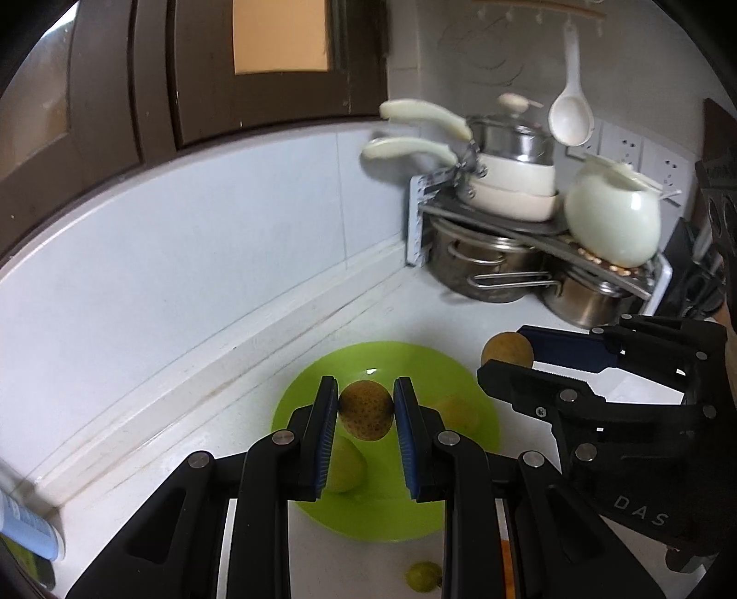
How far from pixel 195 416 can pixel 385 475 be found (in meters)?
0.23

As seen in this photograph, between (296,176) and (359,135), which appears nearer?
(296,176)

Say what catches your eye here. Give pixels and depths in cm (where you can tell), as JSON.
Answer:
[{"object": "small green fruit", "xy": [424, 574]}, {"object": "white ladle", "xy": [571, 120], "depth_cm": 25.7}, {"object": "pale jug", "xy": [612, 221]}, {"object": "brown speckled pear", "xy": [365, 411], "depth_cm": 11.7}, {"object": "metal rack", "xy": [529, 230], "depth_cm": 32.4}, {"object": "green plate", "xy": [406, 363], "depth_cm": 32.2}]

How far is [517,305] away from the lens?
41.7cm

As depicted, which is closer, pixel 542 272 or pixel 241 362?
pixel 241 362

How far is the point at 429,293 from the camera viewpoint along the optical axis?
1.475 ft

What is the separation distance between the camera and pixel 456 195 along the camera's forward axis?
1.349ft

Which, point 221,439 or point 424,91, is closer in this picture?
point 221,439

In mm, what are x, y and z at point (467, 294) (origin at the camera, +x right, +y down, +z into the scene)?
(163, -28, 431)

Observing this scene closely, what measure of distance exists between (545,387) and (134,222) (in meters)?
0.30

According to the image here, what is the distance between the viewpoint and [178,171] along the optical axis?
191 millimetres

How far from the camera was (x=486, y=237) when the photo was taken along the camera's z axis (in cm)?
35.1

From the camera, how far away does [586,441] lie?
0.200ft

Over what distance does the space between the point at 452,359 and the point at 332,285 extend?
0.19 m

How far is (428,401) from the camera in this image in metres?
0.29

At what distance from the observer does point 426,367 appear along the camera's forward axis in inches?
12.38

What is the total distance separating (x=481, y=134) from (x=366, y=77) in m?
0.21

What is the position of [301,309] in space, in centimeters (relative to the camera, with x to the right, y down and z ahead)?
(-8.4, -0.4, 36.7)
